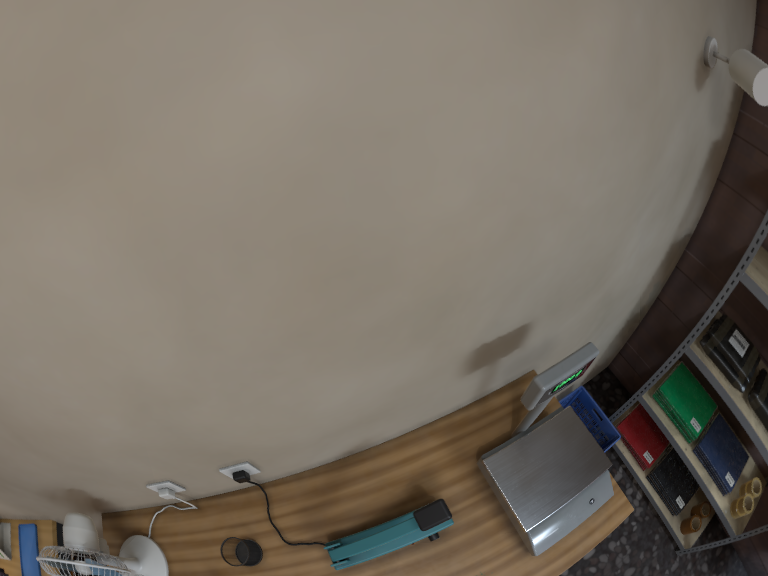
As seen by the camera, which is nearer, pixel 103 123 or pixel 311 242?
pixel 103 123

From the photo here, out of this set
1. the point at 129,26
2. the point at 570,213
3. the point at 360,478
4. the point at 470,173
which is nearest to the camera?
the point at 129,26

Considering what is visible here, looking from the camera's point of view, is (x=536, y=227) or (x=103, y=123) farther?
(x=536, y=227)

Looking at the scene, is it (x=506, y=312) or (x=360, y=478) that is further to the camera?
(x=360, y=478)

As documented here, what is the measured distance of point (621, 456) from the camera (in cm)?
139.1

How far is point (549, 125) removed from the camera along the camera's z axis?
0.379m

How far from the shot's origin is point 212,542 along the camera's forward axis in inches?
25.26

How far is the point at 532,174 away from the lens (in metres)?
0.428

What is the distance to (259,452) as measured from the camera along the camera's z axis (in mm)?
651

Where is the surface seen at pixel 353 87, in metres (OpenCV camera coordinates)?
(-0.029, -0.188, 0.266)

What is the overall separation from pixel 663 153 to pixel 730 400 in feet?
3.525

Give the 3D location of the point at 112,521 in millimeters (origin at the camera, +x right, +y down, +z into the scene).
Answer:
(-915, 787, 618)

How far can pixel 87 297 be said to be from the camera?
0.270m

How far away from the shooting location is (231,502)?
0.740 meters

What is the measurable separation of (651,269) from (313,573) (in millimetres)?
1574

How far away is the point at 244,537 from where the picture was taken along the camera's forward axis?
26.22 inches

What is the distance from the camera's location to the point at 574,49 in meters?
0.304

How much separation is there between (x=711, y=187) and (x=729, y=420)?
1271mm

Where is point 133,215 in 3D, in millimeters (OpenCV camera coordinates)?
(-247, -71, 250)

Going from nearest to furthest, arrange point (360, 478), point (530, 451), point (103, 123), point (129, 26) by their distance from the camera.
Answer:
1. point (129, 26)
2. point (103, 123)
3. point (530, 451)
4. point (360, 478)

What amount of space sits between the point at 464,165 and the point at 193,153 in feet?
0.995

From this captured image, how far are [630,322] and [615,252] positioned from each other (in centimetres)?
99.9

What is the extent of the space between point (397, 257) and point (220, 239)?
22.5 centimetres
